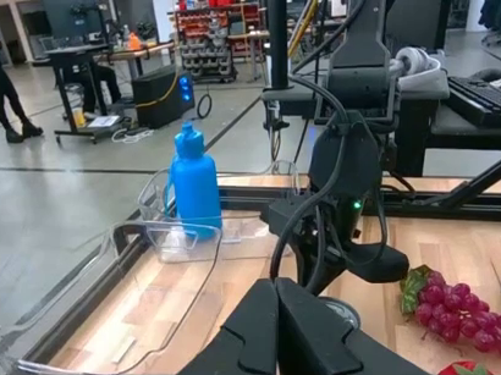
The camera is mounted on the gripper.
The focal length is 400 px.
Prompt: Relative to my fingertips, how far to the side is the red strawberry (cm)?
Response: 19.1 centimetres to the right

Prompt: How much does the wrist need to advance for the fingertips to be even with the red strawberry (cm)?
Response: 19.0 centimetres

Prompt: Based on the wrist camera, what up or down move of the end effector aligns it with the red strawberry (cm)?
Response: 18.6 centimetres down

